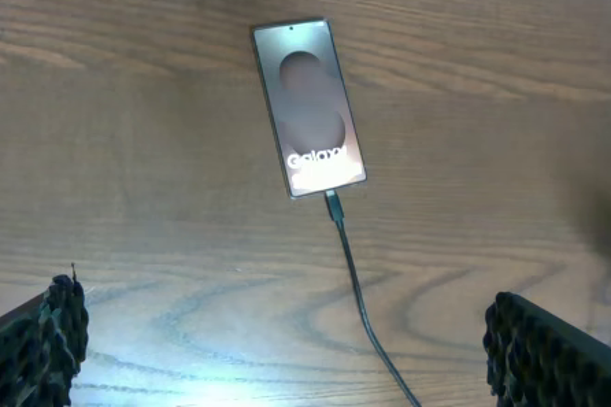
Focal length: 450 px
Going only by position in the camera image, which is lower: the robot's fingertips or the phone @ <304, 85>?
the robot's fingertips
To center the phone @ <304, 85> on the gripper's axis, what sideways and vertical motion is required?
right by 1.0 centimeters, down by 5.0 centimeters
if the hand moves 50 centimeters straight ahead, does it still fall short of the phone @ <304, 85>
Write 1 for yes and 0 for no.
0
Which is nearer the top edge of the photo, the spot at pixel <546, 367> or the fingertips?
the fingertips
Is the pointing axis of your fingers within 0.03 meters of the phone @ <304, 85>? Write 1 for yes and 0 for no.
0
